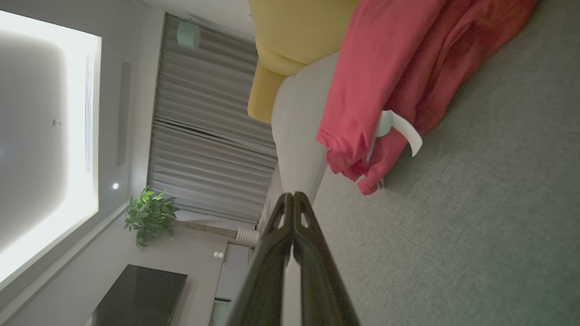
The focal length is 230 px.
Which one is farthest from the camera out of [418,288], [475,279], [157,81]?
[157,81]

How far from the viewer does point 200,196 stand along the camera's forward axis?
396.3 cm

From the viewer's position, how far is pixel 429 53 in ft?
0.505

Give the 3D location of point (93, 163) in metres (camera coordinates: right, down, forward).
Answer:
(-2.319, 0.000, 2.614)

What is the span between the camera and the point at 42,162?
6.444 feet

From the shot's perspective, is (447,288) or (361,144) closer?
(447,288)

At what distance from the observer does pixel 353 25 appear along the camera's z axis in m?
0.233

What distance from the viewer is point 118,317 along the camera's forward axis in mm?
1968

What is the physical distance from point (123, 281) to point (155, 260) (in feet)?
1.594

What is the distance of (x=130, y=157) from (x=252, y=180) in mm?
1975

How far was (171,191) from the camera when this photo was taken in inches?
153.22

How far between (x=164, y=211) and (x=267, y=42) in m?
2.828

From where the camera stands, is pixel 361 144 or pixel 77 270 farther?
pixel 77 270

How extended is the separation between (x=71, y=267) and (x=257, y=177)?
2650 mm

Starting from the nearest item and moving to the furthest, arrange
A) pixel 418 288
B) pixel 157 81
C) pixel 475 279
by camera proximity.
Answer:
pixel 475 279 → pixel 418 288 → pixel 157 81

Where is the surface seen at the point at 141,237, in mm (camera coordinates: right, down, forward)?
(-2024, 1017, 2969)

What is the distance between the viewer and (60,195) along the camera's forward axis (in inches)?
87.93

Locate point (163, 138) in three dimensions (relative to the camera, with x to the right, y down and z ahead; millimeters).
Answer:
(-2020, -395, 3630)

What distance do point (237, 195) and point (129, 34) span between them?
2701 millimetres

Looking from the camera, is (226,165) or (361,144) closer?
(361,144)

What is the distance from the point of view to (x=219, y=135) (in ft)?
12.096

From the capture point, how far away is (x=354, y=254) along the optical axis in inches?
8.99

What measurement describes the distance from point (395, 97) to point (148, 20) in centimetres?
400.0
